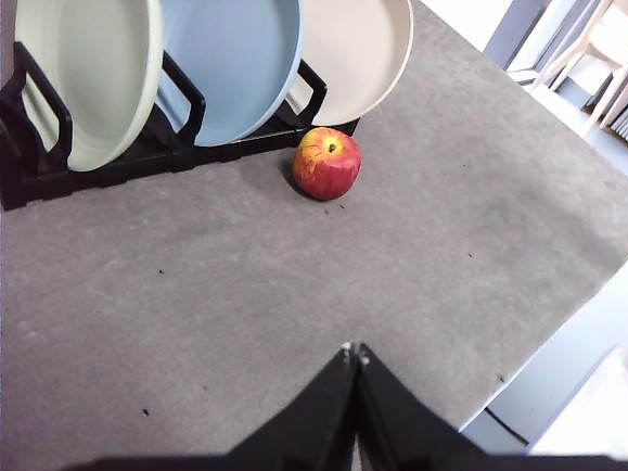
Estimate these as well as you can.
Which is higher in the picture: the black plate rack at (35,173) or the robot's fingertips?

The black plate rack at (35,173) is higher in the picture.

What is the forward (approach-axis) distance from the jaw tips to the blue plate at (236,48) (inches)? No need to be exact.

Roughly 17 inches ahead of the tips.

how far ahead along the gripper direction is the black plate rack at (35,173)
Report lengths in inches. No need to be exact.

12 inches ahead.

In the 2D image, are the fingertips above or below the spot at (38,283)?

In the 2D image, the fingertips are below the spot at (38,283).

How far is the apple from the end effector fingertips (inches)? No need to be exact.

Roughly 15 inches.

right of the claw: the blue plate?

No

